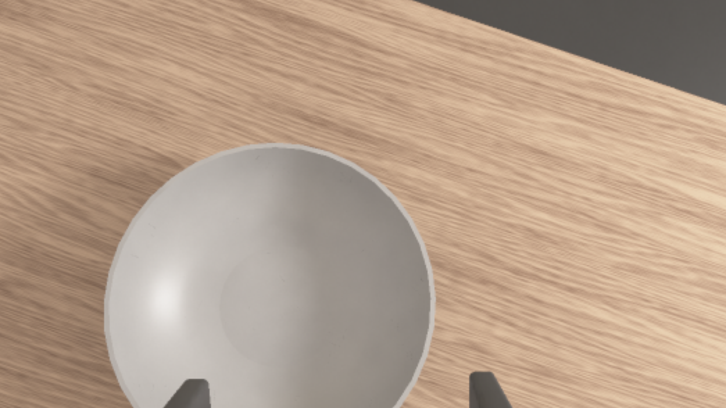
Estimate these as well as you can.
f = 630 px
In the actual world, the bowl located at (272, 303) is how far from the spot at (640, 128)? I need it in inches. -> 11.5 in.
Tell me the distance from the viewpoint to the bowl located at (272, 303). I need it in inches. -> 16.5 in.
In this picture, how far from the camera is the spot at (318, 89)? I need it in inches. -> 18.1 in.
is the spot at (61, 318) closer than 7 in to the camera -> No.
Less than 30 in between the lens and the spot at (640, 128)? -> Yes.
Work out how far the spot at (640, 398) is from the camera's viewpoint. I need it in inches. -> 16.3 in.
